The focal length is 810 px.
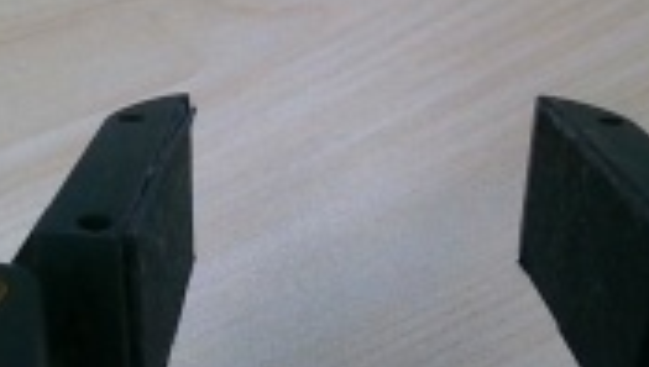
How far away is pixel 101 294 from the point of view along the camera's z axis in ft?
0.26

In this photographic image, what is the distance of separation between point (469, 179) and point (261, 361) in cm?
5.5

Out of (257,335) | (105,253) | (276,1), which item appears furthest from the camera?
(276,1)

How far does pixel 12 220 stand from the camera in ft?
0.52

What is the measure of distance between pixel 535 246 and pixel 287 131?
0.07 metres

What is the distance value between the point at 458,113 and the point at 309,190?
0.04m

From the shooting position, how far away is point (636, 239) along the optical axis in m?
0.08

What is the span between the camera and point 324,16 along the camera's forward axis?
0.18 meters

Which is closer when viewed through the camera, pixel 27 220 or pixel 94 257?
pixel 94 257

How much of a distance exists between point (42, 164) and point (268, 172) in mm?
47

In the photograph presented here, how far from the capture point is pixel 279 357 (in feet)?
0.48

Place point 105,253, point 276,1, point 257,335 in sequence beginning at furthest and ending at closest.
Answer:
1. point 276,1
2. point 257,335
3. point 105,253

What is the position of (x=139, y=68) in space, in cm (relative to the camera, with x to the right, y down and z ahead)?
(-4.1, -2.6, 17.8)

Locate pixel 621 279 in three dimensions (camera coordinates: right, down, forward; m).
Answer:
(0.030, 0.010, 0.082)

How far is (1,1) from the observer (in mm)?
189

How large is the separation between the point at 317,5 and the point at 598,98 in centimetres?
6.6

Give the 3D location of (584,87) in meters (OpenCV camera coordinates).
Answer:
(0.056, -0.021, 0.175)

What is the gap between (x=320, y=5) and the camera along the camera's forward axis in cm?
18.7

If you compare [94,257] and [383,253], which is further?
[383,253]

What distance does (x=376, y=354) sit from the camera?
145mm

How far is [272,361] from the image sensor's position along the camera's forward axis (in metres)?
0.14

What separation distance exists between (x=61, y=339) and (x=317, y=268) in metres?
0.08
